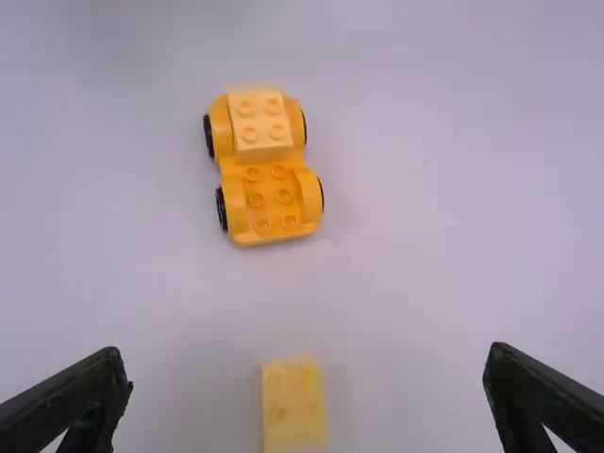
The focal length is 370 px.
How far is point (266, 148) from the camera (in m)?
0.21
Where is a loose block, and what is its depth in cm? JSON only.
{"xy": [293, 407], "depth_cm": 18.9}
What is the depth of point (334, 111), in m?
0.27
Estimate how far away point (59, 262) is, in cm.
20.5
